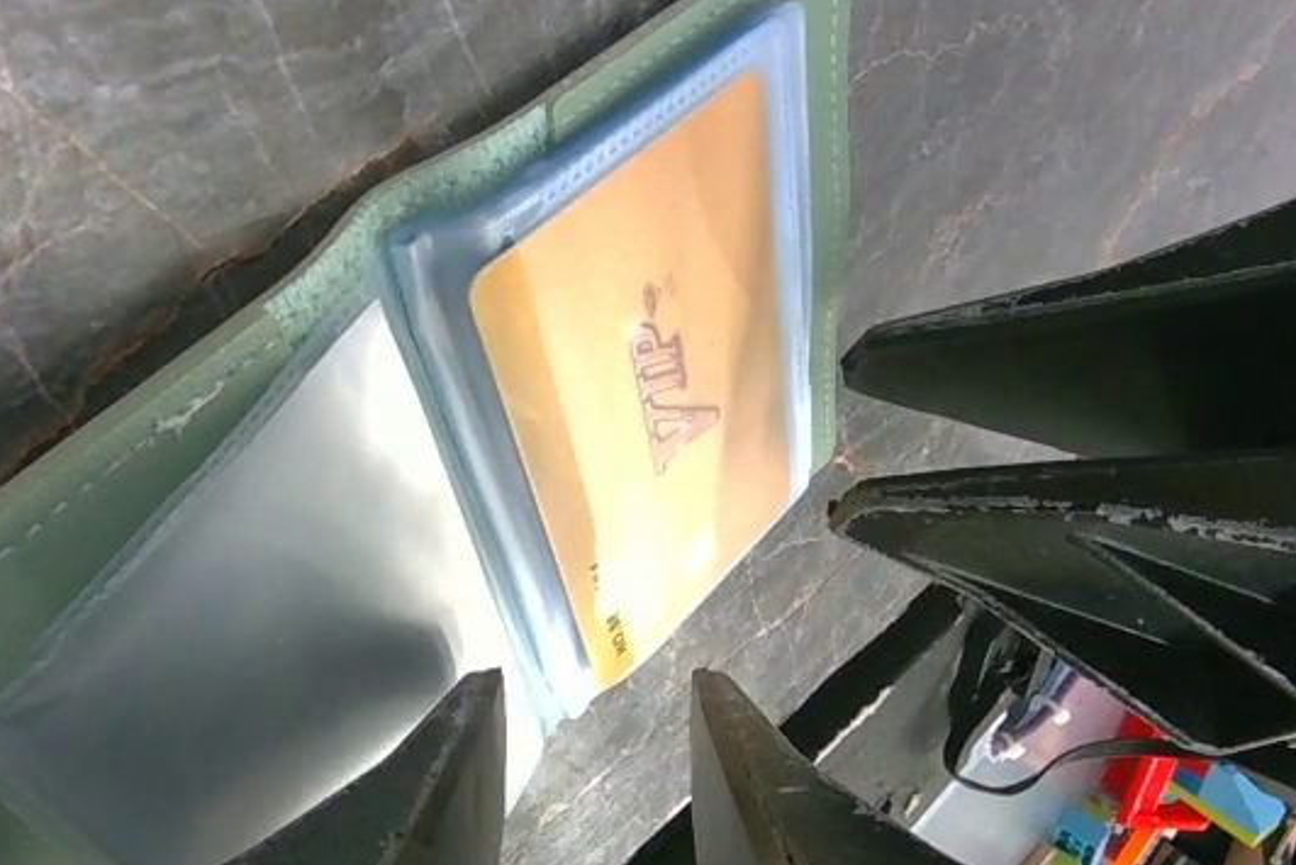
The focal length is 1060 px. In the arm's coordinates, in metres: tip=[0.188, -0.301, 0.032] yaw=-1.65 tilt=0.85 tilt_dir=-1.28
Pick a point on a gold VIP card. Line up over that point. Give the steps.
Gold VIP card: pixel (627, 305)
Spot straight below the gripper: (516, 643)
Gap right in the picture ~ 0.019 m
Gap up in the picture ~ 0.049 m
Picture right, in the arm's axes = (cos(yaw), sin(yaw)) = (cos(-1.65), sin(-1.65)) = (-0.079, -0.997)
Picture up, in the arm's axes = (-sin(yaw), cos(yaw)) = (0.997, -0.079)
Move = gap right * picture right + gap up * picture up = 0.019 * (-0.079, -0.997) + 0.049 * (0.997, -0.079) = (0.047, -0.023) m
Goal = tip + move = (0.188, -0.301) + (0.047, -0.023) = (0.235, -0.324) m
Length of the move = sqrt(0.047**2 + (-0.023)**2) = 0.052 m
Lined up to begin with (within 0.02 m)? 0.052 >= 0.02, so no
